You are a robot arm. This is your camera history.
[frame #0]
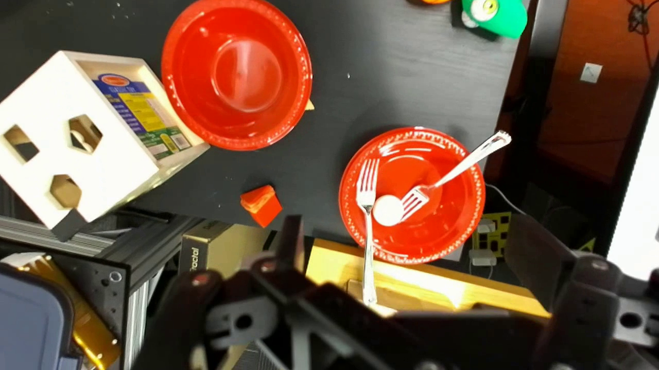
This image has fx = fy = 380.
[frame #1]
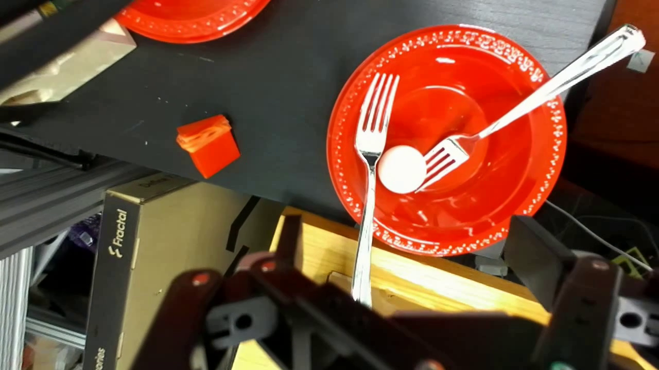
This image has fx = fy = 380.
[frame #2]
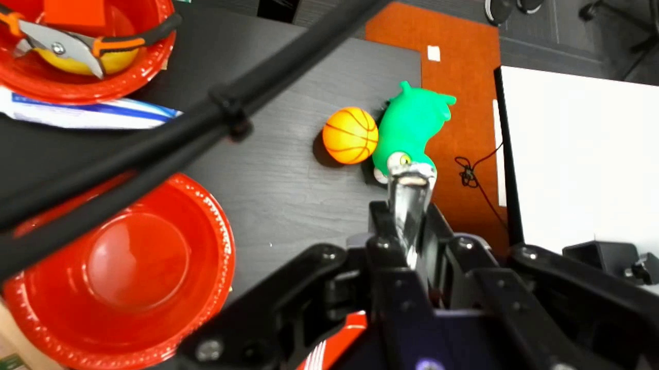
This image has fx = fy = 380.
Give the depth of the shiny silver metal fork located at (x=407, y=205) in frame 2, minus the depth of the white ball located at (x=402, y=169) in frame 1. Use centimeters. -16.1 centimeters
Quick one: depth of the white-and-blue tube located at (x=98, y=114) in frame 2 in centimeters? 35.2 centimeters
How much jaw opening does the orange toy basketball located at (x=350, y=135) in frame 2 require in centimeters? 6.3 centimeters
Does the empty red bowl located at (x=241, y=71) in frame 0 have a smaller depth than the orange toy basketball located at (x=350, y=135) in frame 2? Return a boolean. false
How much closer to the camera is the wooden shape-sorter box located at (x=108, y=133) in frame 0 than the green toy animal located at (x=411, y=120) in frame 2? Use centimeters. 7.4 centimeters
